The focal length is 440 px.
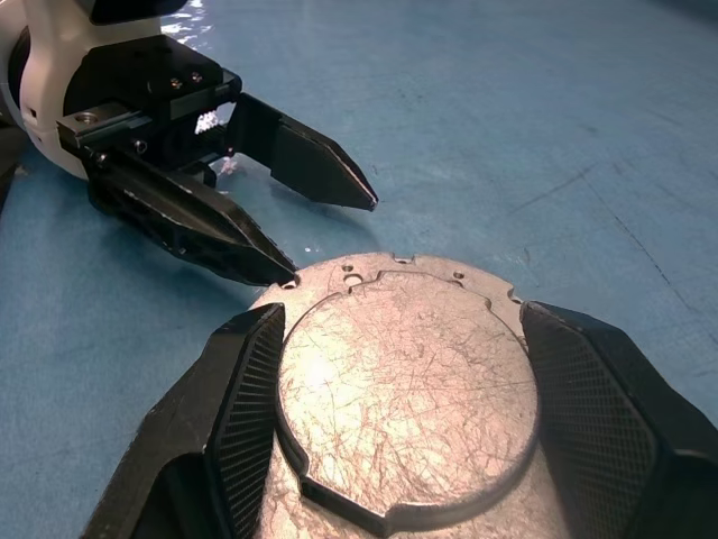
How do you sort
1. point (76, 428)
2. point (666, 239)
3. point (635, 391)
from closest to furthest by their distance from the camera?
point (635, 391) < point (76, 428) < point (666, 239)

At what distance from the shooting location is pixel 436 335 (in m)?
0.10

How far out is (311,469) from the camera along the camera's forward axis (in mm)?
80

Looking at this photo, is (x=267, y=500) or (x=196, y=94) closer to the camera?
(x=267, y=500)

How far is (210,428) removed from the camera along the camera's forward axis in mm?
64

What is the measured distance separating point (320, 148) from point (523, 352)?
0.392 ft

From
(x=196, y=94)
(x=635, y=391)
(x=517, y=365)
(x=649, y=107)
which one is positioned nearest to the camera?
(x=635, y=391)

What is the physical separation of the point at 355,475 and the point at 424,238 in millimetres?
129

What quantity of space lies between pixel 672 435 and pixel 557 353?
28 millimetres

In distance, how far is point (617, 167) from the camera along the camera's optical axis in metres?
0.24

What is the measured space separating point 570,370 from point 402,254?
109 mm

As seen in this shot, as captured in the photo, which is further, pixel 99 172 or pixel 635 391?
pixel 99 172

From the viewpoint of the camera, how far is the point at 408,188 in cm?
21.7

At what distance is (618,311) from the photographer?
17.3 centimetres

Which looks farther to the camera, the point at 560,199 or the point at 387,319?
the point at 560,199

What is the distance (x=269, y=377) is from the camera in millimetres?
90

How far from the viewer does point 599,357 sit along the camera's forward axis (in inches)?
2.91

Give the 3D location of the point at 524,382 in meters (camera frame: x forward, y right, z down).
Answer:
(0.094, 0.037, 0.024)

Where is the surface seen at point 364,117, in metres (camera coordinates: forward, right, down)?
(0.263, 0.007, -0.091)

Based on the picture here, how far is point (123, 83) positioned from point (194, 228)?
59 millimetres

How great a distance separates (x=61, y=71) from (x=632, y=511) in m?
0.19

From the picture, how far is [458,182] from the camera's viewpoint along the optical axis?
222 millimetres

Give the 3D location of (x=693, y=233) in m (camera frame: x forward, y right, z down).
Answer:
(0.206, 0.160, -0.018)
